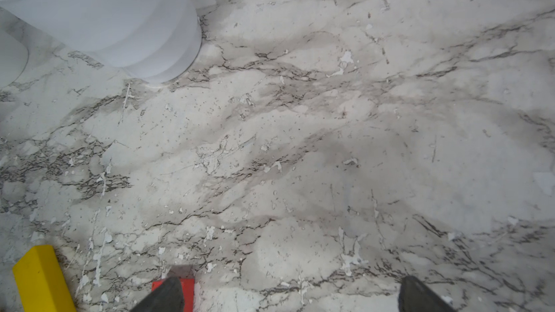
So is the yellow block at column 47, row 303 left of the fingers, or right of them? Left
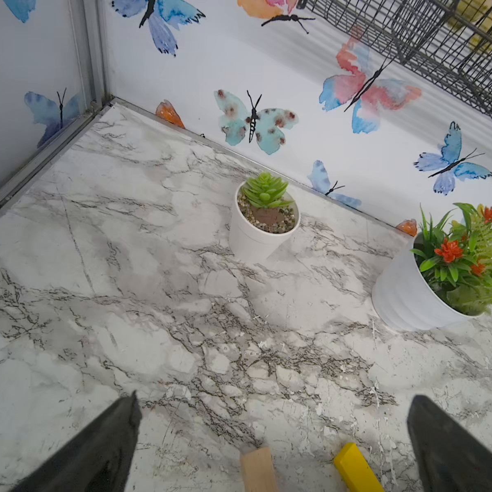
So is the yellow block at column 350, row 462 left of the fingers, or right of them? Right
